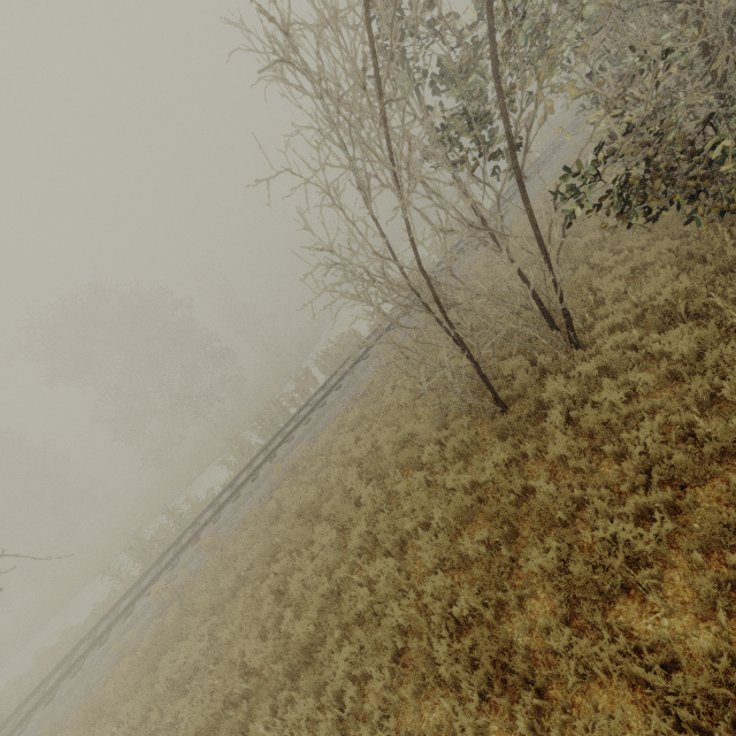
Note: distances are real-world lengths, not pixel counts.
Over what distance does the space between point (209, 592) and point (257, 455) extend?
253 inches

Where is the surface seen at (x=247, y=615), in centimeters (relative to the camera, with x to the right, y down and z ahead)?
(-266, 548, 813)

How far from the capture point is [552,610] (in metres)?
4.54

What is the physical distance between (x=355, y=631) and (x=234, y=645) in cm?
378

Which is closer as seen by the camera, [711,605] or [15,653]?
[711,605]

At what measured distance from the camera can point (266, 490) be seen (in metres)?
13.4

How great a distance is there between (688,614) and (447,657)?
263 cm

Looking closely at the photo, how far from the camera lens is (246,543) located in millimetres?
12117

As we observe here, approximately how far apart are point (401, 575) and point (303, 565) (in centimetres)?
324

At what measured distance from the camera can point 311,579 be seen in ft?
25.7

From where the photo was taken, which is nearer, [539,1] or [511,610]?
[511,610]

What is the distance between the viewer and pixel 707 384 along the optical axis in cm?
475

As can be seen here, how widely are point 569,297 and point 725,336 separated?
3801 millimetres

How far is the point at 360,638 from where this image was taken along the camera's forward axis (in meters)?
5.40

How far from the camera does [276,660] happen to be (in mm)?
6762

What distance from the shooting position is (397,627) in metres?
5.55

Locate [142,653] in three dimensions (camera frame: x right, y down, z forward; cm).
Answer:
(-651, 824, 1061)

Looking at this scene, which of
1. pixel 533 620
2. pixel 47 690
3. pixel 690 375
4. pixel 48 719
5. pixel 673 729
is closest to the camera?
pixel 673 729

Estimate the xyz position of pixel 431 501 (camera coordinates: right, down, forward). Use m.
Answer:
(1.18, 2.48, 6.81)

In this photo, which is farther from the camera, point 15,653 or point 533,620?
point 15,653

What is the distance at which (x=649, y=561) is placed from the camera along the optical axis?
4.10 m

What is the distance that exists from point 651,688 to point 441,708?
7.08 ft

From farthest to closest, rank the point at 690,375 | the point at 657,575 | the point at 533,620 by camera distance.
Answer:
the point at 690,375, the point at 533,620, the point at 657,575
